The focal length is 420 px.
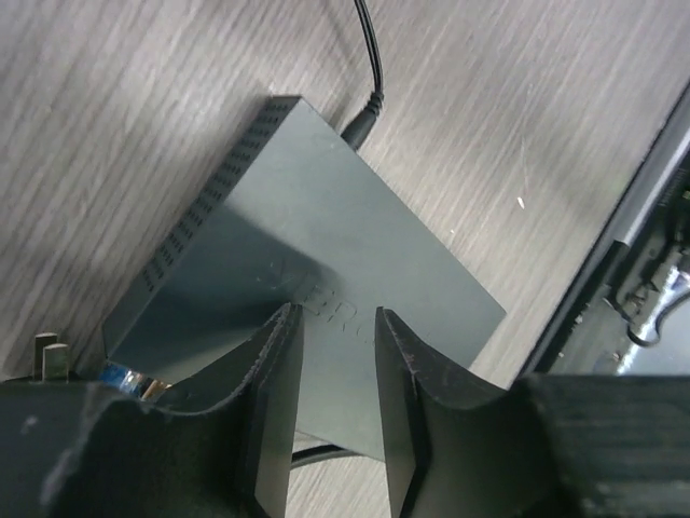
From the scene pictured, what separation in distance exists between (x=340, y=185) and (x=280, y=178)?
2.3cm

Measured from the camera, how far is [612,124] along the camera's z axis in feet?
0.884

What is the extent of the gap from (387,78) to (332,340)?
10.8 centimetres

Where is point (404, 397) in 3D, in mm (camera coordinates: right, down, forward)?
(11, 26, 81)

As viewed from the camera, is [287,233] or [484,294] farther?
[484,294]

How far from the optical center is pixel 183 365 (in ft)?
0.451

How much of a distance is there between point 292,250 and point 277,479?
0.236ft

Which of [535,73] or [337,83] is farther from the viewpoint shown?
[535,73]

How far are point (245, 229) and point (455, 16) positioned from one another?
13.2 cm

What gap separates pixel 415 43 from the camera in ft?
0.571

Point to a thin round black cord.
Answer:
(373,59)

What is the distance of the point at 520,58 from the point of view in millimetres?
208

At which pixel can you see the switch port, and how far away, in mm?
[127, 379], 142 mm

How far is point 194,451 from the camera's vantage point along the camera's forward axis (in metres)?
0.050

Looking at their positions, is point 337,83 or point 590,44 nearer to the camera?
point 337,83

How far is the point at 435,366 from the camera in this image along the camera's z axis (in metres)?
0.089

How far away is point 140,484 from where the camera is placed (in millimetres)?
40

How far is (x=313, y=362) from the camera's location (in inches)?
6.56

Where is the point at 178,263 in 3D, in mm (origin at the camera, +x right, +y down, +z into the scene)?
(-50, 1, 126)
